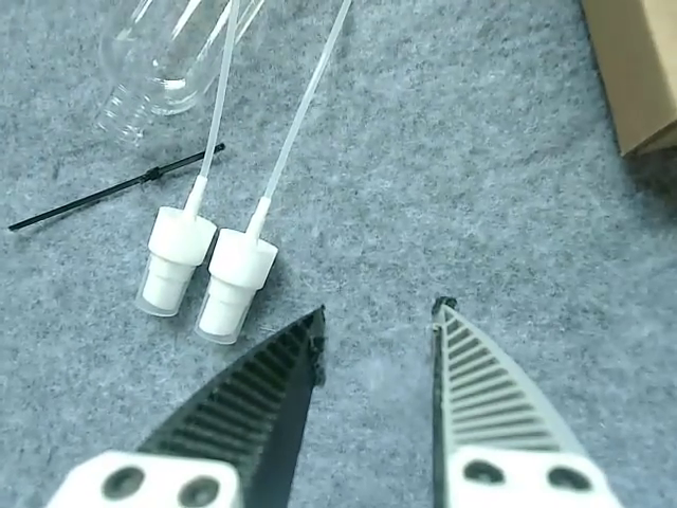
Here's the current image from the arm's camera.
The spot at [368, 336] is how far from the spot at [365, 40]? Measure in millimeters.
approx 114 mm
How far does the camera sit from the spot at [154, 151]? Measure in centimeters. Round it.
Depth: 21 cm.
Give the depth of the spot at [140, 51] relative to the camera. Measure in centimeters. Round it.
21 cm, roughly.
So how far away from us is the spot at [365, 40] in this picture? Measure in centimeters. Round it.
About 19 cm.
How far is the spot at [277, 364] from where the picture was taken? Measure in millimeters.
The depth is 113 mm.
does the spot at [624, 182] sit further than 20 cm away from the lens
No.
